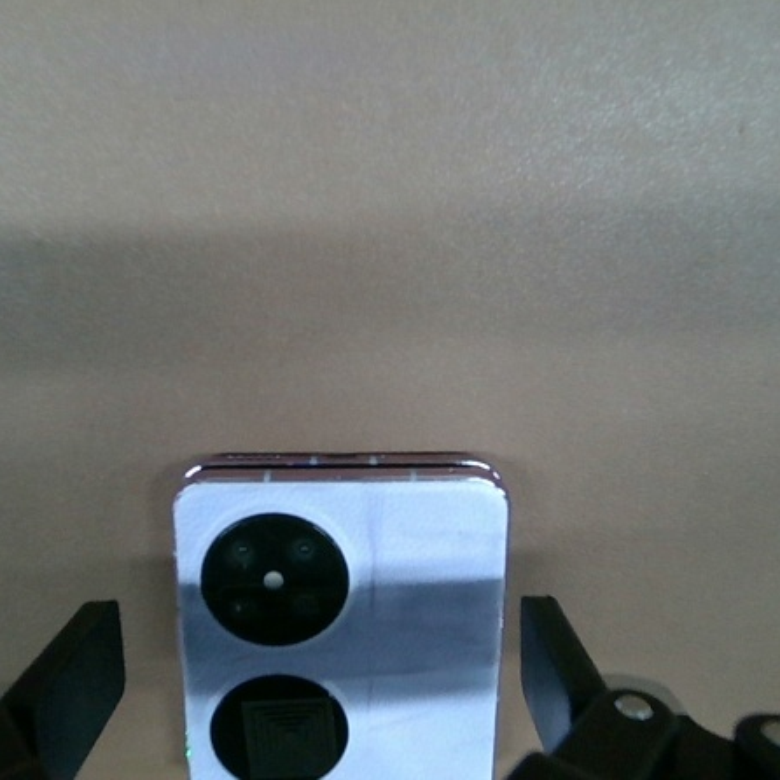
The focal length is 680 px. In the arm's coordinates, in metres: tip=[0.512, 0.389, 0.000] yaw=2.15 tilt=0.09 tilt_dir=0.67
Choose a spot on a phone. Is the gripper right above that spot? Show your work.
Phone: at (341, 625)
Where the gripper would land: (321, 609)
Offset right in the picture ≈ 0.006 m
Offset up in the picture ≈ 0.006 m (measured in the arm's xy plane; from this camera angle, the point appears below the landing spot)
Picture right, in the arm's axes = (cos(yaw), sin(yaw)) = (cos(2.15), sin(2.15)) = (-0.547, 0.837)
Picture up, in the arm's axes = (-sin(yaw), cos(yaw)) = (-0.837, -0.547)
Move = offset right × picture right + offset up × picture up = 0.006 × (-0.547, 0.837) + 0.006 × (-0.837, -0.547) = (-0.008, 0.002) m
Goal = tip + move = (0.512, 0.389) + (-0.008, 0.002) = (0.504, 0.391) m
Distance to move = √((-0.008)² + 0.002²) = 0.008 m
Lined up (within 0.02 m)? 0.008 < 0.02, so yes
